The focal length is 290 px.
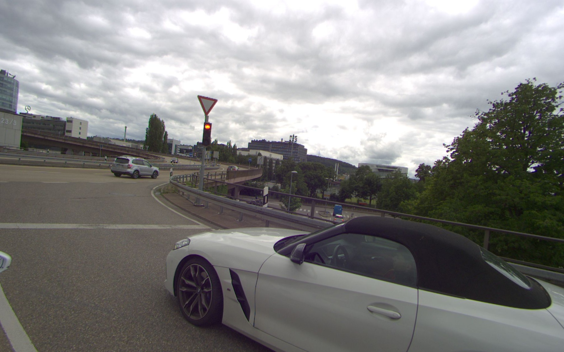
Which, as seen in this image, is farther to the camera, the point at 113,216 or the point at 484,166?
the point at 484,166

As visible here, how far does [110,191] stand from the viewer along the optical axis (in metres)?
14.0

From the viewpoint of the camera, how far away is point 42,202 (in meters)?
8.31

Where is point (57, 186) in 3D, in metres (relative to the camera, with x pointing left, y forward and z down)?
(10.09, 12.93, 0.12)

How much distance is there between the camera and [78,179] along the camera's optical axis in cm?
1757

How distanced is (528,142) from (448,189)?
16.2ft

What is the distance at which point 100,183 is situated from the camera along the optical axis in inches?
665

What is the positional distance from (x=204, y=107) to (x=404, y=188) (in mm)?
46555

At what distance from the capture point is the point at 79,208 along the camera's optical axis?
8.38m

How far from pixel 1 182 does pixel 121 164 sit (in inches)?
429

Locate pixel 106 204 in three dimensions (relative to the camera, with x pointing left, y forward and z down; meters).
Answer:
(6.05, 9.90, 0.66)

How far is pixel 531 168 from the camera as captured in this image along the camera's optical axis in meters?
14.4

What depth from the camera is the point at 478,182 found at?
47.8ft

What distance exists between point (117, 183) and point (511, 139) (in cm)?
2357

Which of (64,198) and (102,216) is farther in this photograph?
(64,198)

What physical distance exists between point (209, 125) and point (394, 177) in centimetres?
5812

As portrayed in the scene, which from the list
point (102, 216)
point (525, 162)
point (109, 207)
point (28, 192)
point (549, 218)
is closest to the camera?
point (102, 216)

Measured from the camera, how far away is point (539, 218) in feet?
37.8

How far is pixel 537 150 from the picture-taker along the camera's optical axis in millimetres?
15324

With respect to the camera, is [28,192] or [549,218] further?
[549,218]

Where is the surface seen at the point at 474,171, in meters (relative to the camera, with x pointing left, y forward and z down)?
(-11.01, 16.66, -0.67)

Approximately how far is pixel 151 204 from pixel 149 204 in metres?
0.32

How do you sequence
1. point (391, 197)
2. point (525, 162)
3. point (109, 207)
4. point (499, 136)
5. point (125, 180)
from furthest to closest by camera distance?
point (391, 197) → point (125, 180) → point (499, 136) → point (525, 162) → point (109, 207)
